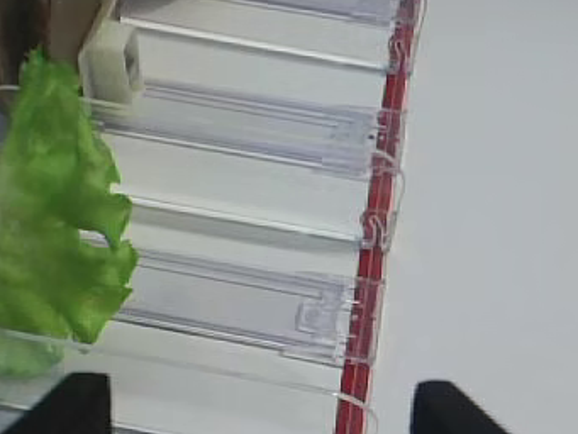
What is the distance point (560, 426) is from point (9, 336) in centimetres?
20.4

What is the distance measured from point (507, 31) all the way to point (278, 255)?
19.8 cm

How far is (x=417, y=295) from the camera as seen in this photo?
34.3 cm

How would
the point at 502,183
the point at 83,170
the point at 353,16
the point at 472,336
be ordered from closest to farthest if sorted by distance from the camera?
the point at 83,170 < the point at 472,336 < the point at 502,183 < the point at 353,16

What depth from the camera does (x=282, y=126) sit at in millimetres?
400

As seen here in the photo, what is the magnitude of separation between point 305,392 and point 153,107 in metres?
0.167

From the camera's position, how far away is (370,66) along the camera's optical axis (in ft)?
1.406

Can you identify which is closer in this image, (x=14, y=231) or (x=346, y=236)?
(x=14, y=231)

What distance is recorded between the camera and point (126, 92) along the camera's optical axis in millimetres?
384

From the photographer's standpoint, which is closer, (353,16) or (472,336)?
(472,336)

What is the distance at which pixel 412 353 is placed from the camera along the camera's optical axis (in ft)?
1.070

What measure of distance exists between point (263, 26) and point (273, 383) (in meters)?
0.214

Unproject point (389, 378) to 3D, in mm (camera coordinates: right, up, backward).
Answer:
(39, -63, -318)

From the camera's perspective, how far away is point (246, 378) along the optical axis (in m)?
0.313

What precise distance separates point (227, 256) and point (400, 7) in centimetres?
19.3

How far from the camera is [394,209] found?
0.365 metres

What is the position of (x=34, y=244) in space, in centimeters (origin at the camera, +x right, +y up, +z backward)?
(-8.9, -1.0, -28.7)

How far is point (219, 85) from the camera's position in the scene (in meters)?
0.418

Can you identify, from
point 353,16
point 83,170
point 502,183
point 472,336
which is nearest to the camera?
point 83,170

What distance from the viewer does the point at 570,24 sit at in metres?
0.462

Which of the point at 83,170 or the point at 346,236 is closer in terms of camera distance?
the point at 83,170

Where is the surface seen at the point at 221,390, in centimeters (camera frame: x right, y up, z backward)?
(-2.6, -6.6, -31.0)

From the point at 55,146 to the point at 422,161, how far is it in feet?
0.587
